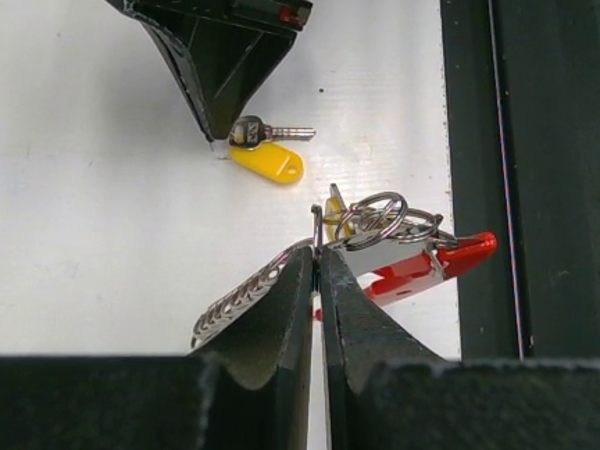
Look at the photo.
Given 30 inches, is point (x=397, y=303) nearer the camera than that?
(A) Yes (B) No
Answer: (A)
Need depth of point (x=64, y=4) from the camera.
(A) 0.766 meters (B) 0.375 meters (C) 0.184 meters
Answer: (B)
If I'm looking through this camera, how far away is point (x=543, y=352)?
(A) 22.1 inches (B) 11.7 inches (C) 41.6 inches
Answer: (B)
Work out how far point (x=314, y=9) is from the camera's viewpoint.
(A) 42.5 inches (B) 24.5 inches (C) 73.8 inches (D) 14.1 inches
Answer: (D)
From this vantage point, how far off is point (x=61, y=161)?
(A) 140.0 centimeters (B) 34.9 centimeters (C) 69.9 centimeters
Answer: (B)
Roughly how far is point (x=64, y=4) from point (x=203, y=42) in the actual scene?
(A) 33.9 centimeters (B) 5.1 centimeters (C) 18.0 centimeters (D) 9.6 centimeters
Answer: (C)
